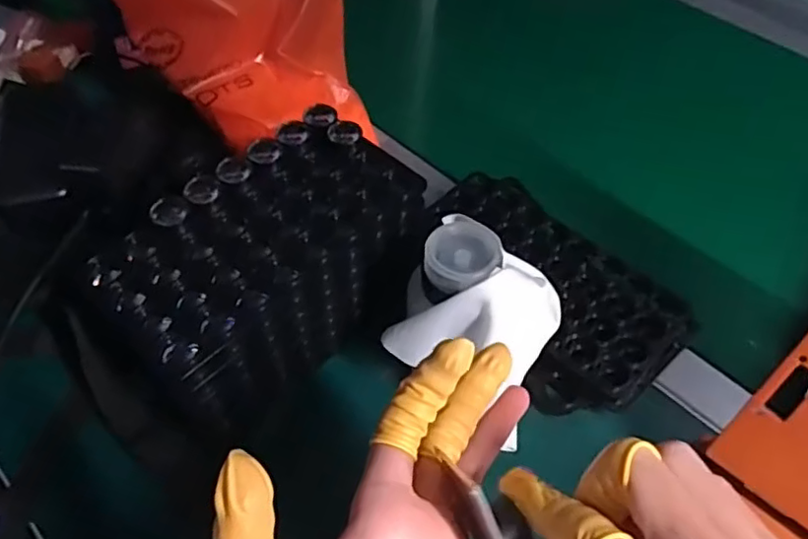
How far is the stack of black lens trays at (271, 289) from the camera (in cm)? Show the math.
Edge pixels: (149, 374), (401, 162)
Physical span: about 21.6 cm
Apparent span = sqrt((401 - 149)^2 + (374 - 162)^2) = 329 px
Focal length: about 620 px
Depth = focal length * physical span / apparent span = 620 * 21.6 / 329 = 40.7 cm
